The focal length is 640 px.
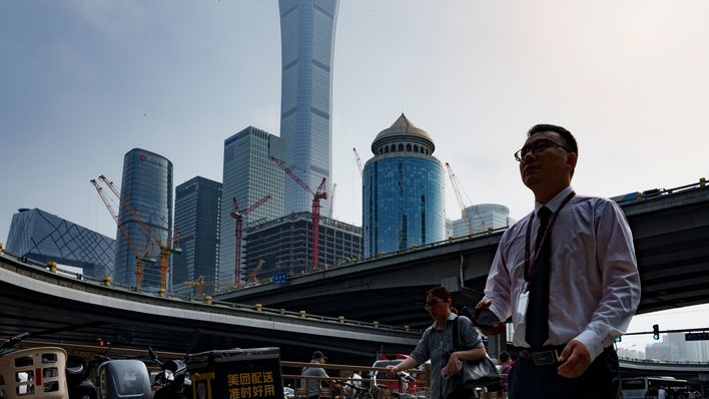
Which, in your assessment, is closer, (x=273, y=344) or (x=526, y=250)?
(x=526, y=250)

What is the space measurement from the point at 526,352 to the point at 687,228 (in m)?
36.6

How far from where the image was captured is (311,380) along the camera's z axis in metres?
9.10

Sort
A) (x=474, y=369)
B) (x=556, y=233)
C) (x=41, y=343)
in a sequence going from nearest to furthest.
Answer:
(x=556, y=233)
(x=474, y=369)
(x=41, y=343)

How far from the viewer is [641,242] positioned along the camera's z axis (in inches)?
1524

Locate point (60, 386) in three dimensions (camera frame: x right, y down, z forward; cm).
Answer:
(-248, 158, 543)

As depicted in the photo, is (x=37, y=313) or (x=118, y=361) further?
(x=37, y=313)

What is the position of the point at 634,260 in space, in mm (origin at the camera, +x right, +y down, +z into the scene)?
(1116, 242, 2565)

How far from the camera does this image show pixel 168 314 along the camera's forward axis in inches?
1710

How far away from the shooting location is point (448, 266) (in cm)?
4618

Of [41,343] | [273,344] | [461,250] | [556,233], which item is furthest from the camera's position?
[273,344]

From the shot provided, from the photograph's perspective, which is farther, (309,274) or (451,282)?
(309,274)

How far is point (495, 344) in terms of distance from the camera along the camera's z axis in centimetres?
4510

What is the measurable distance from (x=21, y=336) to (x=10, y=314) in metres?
39.8

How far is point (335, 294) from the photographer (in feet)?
182

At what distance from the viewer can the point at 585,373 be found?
2.50m

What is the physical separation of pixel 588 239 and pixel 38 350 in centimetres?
463

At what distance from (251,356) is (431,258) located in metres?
41.8

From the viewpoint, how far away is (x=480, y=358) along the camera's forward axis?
5.27 meters

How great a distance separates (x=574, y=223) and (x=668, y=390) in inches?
2088

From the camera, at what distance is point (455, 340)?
556 centimetres

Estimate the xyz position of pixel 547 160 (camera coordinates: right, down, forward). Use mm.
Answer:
(889, -178, 2966)

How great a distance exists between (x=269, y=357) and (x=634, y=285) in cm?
419
